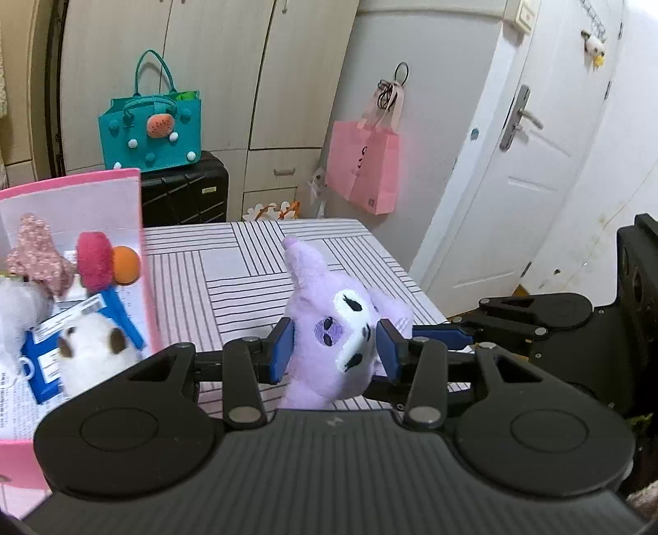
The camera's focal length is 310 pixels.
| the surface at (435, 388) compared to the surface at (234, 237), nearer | surface at (435, 388) |
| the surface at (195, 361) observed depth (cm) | 8 |
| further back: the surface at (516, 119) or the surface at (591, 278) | surface at (591, 278) |
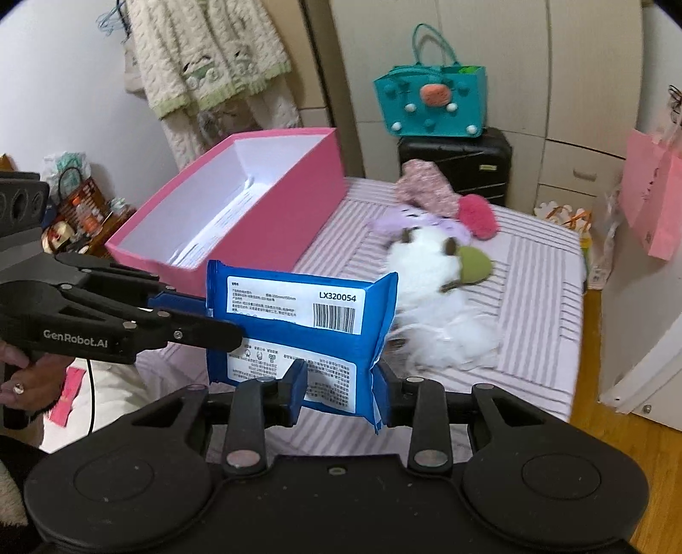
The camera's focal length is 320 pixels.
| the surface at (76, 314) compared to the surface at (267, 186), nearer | surface at (76, 314) |
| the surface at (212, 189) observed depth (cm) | 46 |
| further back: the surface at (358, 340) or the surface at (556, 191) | surface at (556, 191) |
